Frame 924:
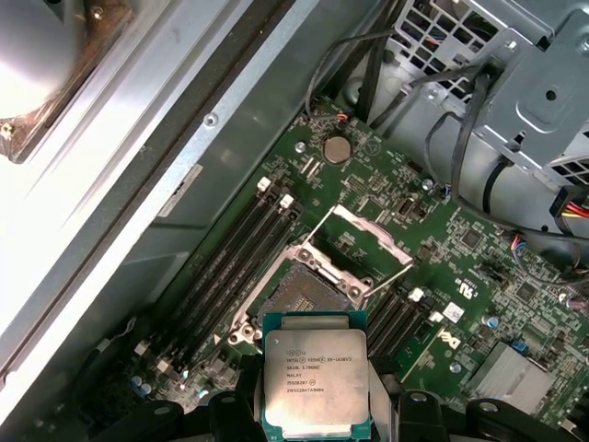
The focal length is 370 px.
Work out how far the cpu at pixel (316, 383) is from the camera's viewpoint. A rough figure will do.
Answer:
It's 14 cm away.
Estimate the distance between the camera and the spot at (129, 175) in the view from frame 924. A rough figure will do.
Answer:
13 cm, roughly.
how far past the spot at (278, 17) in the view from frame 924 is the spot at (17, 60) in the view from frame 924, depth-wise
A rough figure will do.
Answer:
13 cm.
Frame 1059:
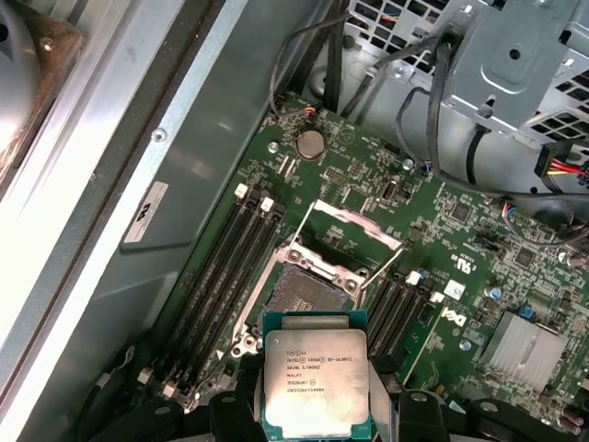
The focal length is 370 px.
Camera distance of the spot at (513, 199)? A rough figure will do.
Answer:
26 cm or so.
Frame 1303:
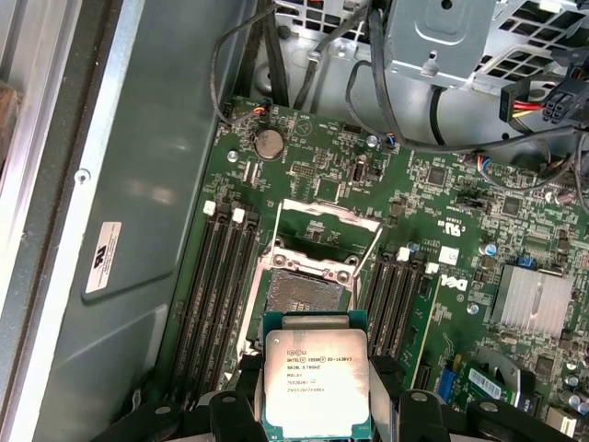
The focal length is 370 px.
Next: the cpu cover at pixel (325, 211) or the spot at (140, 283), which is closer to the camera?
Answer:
That would be the spot at (140, 283).
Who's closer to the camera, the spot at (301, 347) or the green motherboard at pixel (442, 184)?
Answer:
The spot at (301, 347), by the look of it.
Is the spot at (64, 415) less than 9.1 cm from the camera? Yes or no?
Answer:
no
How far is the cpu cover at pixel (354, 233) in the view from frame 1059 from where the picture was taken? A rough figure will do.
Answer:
Approximately 27 cm.
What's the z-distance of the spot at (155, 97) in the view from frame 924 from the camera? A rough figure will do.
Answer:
29 cm, roughly.
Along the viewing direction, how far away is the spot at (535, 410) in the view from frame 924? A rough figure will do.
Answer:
Roughly 27 cm from the viewpoint.
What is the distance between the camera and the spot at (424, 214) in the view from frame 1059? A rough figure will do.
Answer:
Looks like 27 cm.
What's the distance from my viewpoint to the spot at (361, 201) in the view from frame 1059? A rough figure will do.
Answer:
Depth: 27 cm.
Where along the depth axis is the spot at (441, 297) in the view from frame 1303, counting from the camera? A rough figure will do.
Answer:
Somewhere near 26 cm.
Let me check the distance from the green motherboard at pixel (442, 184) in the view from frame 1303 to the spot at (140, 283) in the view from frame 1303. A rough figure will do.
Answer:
Just about 21 cm.
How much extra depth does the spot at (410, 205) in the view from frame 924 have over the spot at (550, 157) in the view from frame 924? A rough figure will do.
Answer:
8 cm behind.
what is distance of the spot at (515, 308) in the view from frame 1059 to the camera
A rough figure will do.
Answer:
That's 27 cm.
